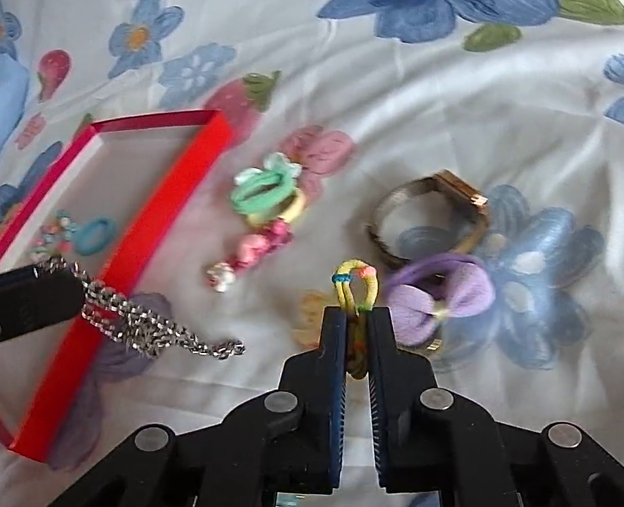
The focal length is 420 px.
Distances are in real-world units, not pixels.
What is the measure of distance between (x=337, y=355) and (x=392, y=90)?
24.9 centimetres

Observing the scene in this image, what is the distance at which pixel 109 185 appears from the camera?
0.36 meters

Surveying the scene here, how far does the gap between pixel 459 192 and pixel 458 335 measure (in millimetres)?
74

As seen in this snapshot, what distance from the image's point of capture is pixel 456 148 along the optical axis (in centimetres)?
23.9

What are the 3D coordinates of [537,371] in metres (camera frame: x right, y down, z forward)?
(0.092, 0.052, 0.152)

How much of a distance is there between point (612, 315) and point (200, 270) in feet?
0.75

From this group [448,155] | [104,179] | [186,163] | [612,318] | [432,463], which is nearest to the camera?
[432,463]

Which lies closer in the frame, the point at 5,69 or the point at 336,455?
the point at 336,455

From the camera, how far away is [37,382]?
0.809 feet

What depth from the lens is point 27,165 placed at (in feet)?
1.74

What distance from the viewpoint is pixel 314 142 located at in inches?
11.67

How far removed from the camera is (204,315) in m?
0.23

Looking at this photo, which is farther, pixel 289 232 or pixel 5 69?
pixel 5 69

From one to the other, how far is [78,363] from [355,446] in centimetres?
17.4

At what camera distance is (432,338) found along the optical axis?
0.598 feet

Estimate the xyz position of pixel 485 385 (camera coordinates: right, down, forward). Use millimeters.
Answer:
(71, 57, 158)

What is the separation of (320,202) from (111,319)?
151 mm

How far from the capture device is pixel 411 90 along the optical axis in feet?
0.93

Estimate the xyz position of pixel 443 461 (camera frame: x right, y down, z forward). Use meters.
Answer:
(0.024, 0.040, 0.070)

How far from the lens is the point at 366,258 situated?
225mm

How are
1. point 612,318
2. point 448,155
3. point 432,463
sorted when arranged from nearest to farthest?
point 432,463 < point 612,318 < point 448,155

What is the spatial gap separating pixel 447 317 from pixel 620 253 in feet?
0.30

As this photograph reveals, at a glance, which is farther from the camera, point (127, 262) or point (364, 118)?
point (364, 118)
